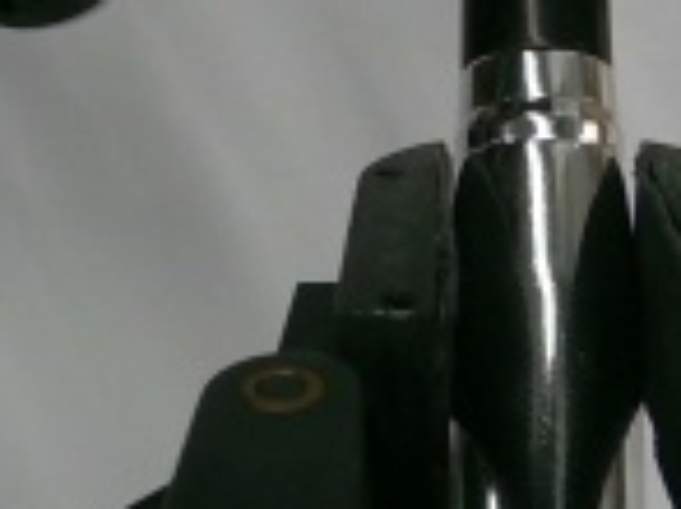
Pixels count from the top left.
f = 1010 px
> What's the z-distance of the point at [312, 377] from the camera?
0.071 meters.
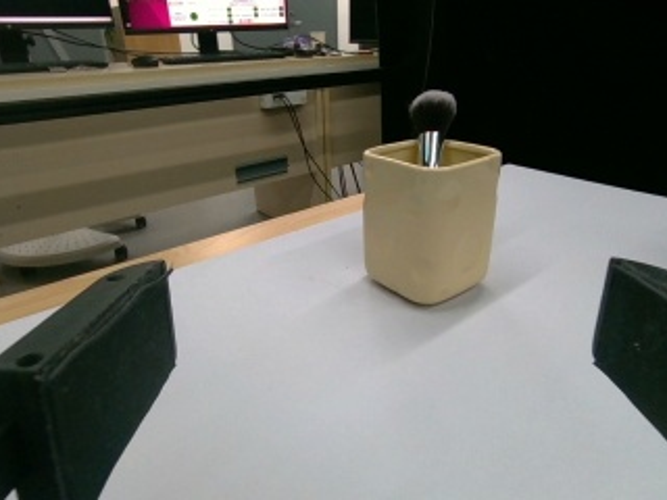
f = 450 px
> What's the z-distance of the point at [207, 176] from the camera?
1.536 meters.
